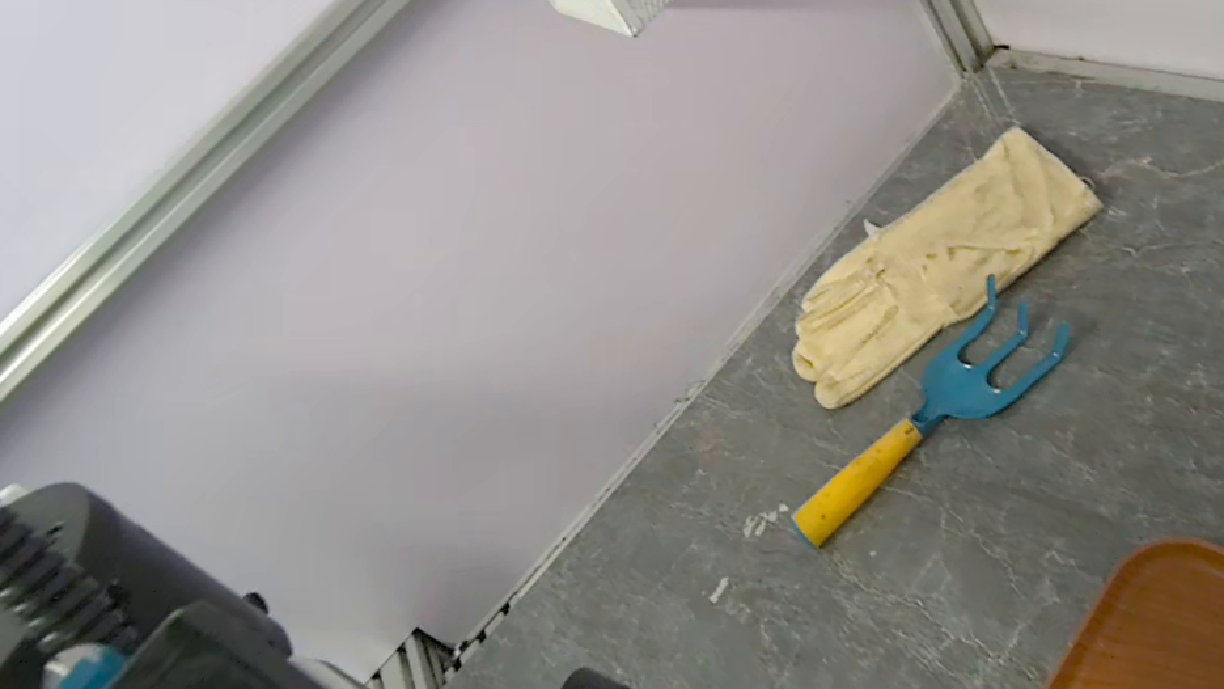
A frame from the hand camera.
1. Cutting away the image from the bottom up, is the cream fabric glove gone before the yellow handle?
No
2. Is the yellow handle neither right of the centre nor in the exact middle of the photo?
No
